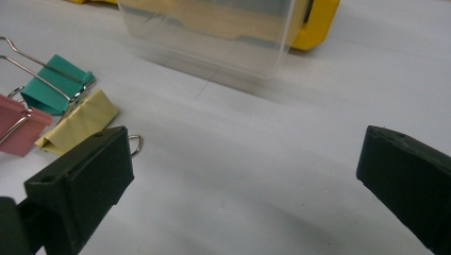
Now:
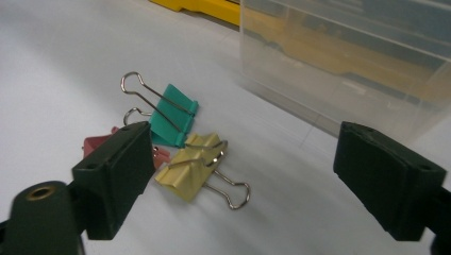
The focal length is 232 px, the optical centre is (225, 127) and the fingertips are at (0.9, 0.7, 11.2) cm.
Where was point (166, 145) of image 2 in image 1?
[52, 111]
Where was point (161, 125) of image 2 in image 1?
[43, 92]
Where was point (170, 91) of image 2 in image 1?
[56, 62]
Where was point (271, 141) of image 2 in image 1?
[167, 98]
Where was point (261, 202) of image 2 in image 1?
[154, 149]
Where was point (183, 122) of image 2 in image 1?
[73, 90]
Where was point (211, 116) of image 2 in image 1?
[107, 85]
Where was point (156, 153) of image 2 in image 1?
[31, 113]
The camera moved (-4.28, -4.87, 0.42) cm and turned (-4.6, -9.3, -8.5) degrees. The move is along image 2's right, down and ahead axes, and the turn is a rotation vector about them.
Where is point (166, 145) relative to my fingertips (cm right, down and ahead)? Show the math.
Same point in image 1: (52, 111)
Lens distortion: small
Corrected for the turn = (52, 111) rotated by (4.6, 9.3, 8.5) degrees = (108, 74)
Parallax in y = 74 - 145 = -71 px
Pixels from centre = 74 - 127 = -53 px
Depth = (focal length * move down - pixels from centre * move ahead) / parallax = (232 * (-4.87) - (-53) * 0.42) / (-71) = (-1129.84 - (-22.26)) / (-71) = -1107.58 / (-71) = 15.6 cm
Right of the camera = (x - centre x) * depth / focal length = (166 - 225) * 15.6 / 232 = -4.0 cm
Down from the camera = (y - centre y) * depth / focal length = (145 - 127) * 15.6 / 232 = 1.2 cm
Offset = (right, down, depth) - fingertips = (-4.0, 1.2, 15.6) - (0.9, 0.7, 11.2) = (-4.9, 0.5, 4.4) cm
Between the fingers? no
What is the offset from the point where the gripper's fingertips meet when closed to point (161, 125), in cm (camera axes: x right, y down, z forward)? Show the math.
Same point in image 1: (43, 92)
Lens distortion: small
Corrected for the turn = (43, 92) rotated by (4.6, 9.3, 8.5) degrees = (102, 55)
Parallax in y = 55 - 125 = -70 px
Pixels from centre = 55 - 127 = -72 px
Depth = (focal length * move down - pixels from centre * move ahead) / parallax = (232 * (-4.87) - (-72) * 0.42) / (-70) = (-1129.84 - (-30.24)) / (-70) = -1099.6 / (-70) = 15.7 cm
Right of the camera = (x - centre x) * depth / focal length = (161 - 225) * 15.7 / 232 = -4.3 cm
Down from the camera = (y - centre y) * depth / focal length = (125 - 127) * 15.7 / 232 = -0.1 cm
Offset = (right, down, depth) - fingertips = (-4.3, -0.1, 15.7) - (0.9, 0.7, 11.2) = (-5.2, -0.8, 4.5) cm
Between the fingers? no
